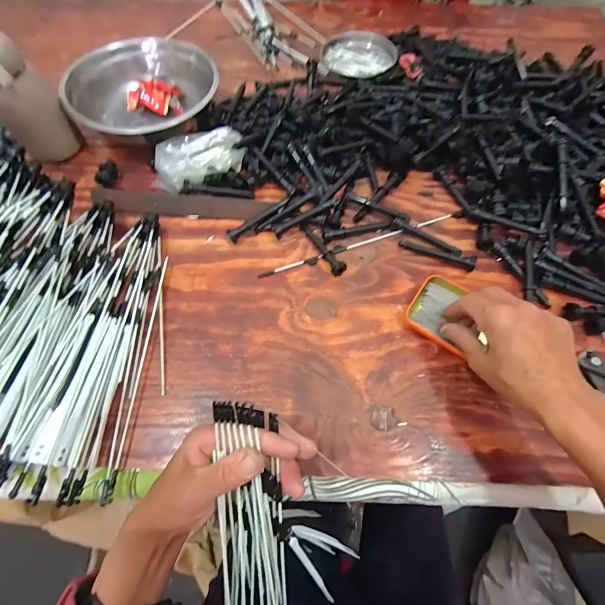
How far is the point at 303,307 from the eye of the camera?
40.8 centimetres

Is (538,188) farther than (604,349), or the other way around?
(538,188)

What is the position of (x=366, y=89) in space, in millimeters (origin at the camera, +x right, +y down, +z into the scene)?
(109, -366, 578)

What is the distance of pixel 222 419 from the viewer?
26.5cm

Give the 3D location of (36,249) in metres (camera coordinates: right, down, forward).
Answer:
(-0.272, -0.054, 0.343)

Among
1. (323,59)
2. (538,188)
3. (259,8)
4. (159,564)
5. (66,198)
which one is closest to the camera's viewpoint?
(159,564)

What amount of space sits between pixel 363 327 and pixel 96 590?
35.2cm

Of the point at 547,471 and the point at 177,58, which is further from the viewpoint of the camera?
the point at 177,58

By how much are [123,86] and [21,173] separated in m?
0.257

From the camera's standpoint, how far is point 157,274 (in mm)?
413

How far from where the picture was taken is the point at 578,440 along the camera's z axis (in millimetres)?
243

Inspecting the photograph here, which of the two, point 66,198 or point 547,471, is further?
point 66,198

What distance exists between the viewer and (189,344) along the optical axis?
38.6 cm

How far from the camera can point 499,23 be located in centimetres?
70.7

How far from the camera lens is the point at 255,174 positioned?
18.45 inches

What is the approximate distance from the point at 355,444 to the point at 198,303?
0.239 m

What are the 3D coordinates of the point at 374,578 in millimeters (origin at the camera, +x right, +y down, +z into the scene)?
(96, 369, 450)

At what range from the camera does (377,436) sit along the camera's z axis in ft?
1.124

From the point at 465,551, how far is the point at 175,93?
1.308 metres

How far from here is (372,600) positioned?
0.431 m

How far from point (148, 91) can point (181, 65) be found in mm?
72

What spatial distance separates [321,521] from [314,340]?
32.4 cm

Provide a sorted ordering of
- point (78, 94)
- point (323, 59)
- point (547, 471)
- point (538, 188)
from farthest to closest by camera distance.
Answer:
point (323, 59)
point (78, 94)
point (538, 188)
point (547, 471)
